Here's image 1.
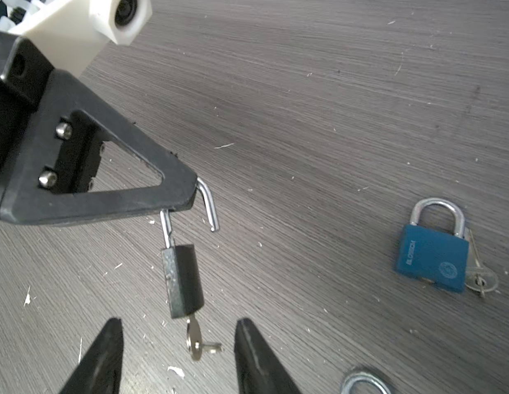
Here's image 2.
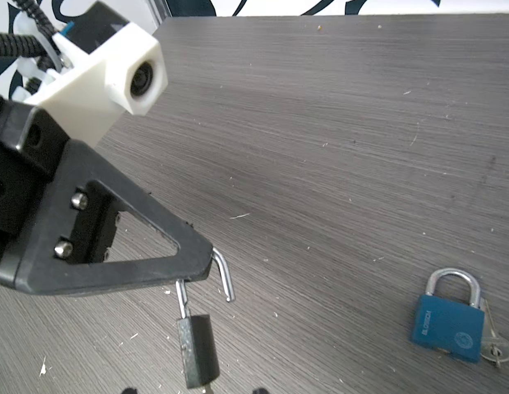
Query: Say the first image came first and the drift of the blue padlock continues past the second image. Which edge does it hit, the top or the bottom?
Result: the bottom
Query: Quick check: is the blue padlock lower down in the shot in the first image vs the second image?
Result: no
